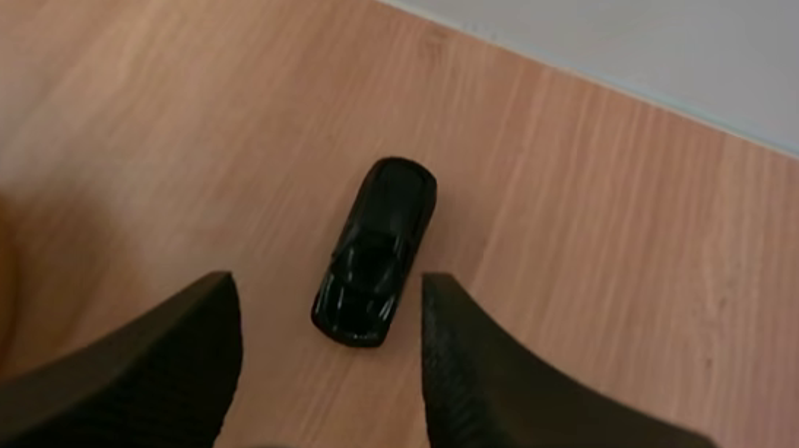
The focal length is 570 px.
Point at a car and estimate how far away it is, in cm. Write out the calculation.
Location: (379, 241)
Edges: (340, 342), (412, 161)
Size in pixels = sqrt((412 - 340)^2 + (342 - 161)^2) = 195 px
True size ≈ 6.7 cm
Distance = focal length * true size / size in pixels = 570 * 6.7 / 195 = 19.6 cm
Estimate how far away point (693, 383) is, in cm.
19.6
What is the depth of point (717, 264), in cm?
21.4
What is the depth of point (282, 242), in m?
0.213
